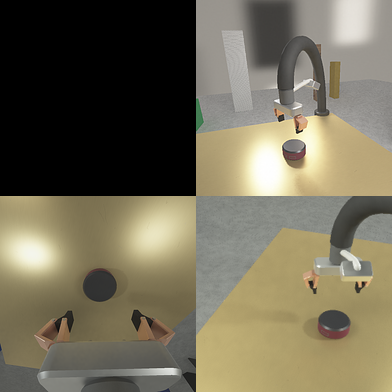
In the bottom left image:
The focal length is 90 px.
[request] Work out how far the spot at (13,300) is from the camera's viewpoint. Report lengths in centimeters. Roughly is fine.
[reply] 26
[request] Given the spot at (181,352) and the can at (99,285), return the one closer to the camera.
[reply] can at (99,285)
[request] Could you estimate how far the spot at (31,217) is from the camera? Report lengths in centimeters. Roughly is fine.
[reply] 17
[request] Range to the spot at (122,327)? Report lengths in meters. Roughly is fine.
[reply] 0.32
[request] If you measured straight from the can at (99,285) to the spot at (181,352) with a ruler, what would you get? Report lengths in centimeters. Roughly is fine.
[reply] 233
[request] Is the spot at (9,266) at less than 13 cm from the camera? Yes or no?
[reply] no
